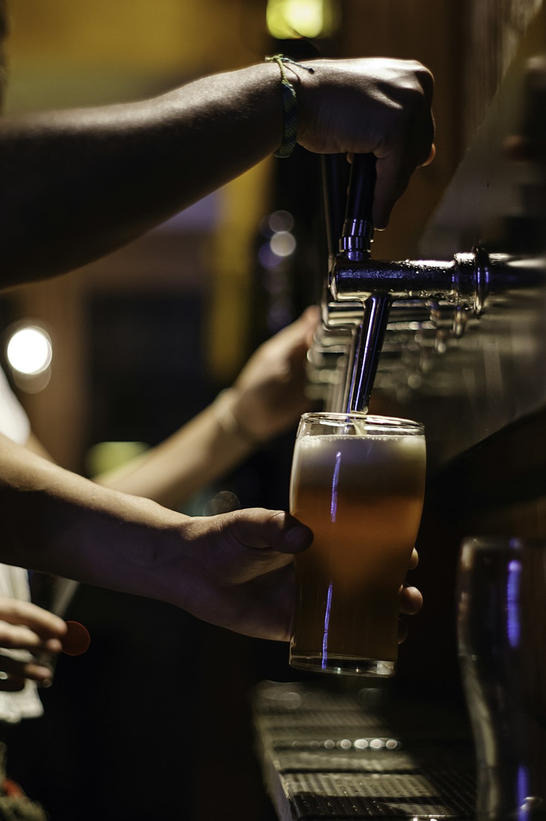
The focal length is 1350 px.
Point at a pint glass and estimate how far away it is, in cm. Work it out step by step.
Location: (354, 539)
Opposite edges: (344, 672), (363, 415)
Span in the image = √((363 - 344)² + (672 - 415)²) = 258 px
True span ≈ 15.0 cm
Depth = focal length × true span / span in the image = 1350 × 15.0 / 258 = 78.5 cm
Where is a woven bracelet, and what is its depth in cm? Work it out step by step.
Location: (288, 106)
Opposite edges: (286, 57), (289, 156)
Span in the image = √((289 - 286)² + (156 - 57)²) = 99 px
True span ≈ 5.7 cm
Depth = focal length × true span / span in the image = 1350 × 5.7 / 99 = 77.7 cm
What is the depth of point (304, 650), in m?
0.80
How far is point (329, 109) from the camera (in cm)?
77.6
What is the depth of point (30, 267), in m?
0.76
